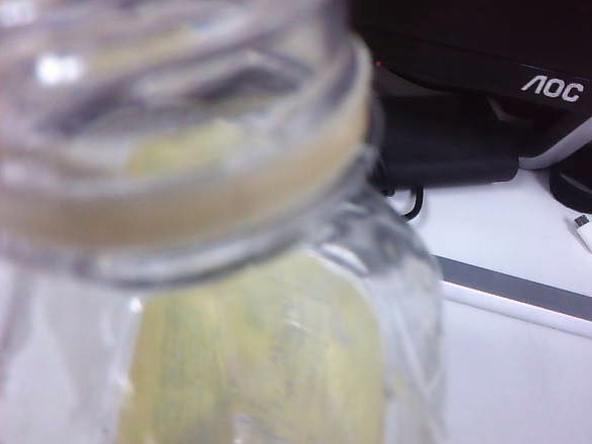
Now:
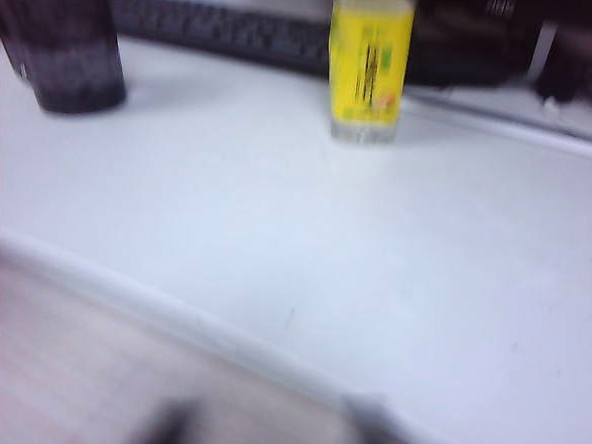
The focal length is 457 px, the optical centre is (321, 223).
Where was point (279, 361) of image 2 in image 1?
out of view
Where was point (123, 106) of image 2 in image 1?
out of view
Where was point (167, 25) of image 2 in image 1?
out of view
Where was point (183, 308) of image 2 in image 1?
out of view
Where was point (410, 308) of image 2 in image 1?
out of view
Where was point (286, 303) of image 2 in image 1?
out of view
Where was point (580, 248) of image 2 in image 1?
out of view
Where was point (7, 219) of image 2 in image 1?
out of view
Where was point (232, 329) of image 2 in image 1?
out of view
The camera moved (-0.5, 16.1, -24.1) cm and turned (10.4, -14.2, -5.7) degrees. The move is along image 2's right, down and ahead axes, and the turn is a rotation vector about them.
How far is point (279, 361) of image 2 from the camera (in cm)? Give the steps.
Match in image 1: out of view, so can't triangulate
Depth ≈ 21.4 cm
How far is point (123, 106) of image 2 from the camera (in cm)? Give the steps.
Match in image 1: out of view, so can't triangulate
Depth ≈ 41.0 cm
